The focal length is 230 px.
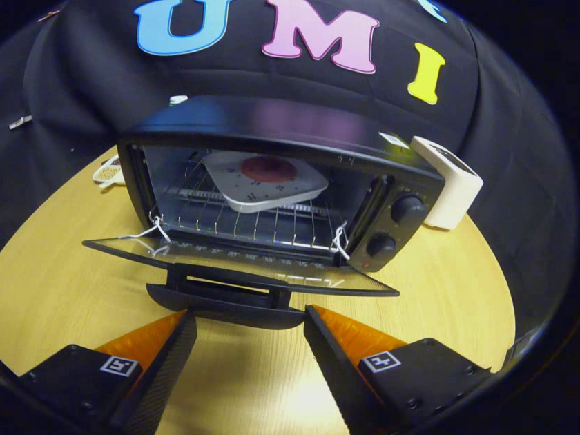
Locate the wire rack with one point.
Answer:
[246,221]

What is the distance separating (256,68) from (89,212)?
612 mm

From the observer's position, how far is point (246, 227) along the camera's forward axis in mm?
292

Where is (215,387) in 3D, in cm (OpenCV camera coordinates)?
(-6.5, 19.9, 15.7)

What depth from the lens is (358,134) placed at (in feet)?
0.749

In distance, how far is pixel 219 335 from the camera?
0.208 metres

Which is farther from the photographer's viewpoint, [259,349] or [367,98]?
[367,98]

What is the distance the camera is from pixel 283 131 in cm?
19.1

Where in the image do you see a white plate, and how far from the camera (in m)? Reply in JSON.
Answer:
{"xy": [266, 189], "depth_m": 0.320}

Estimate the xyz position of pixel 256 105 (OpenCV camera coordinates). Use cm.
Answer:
(-3.9, -17.3, 26.9)

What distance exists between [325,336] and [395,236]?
0.609ft

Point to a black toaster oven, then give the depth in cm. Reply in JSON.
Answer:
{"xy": [287, 128], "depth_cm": 19.9}

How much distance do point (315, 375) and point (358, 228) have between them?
19.8 cm

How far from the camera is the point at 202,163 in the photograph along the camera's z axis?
1.156 feet

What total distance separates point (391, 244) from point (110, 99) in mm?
840

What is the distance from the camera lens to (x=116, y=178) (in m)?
0.371

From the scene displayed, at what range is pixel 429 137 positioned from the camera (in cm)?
74.7

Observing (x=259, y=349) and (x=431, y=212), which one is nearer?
(x=259, y=349)

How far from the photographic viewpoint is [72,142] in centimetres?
44.8
